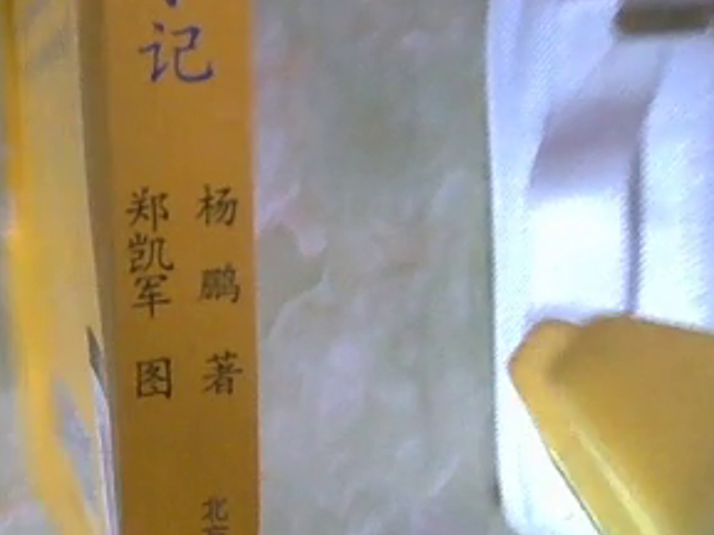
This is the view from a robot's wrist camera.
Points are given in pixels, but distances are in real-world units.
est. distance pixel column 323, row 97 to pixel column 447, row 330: 10.9 centimetres
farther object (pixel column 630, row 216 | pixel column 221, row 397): pixel column 630, row 216
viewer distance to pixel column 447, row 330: 36.2 centimetres
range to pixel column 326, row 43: 29.0 centimetres
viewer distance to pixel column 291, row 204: 28.7 centimetres
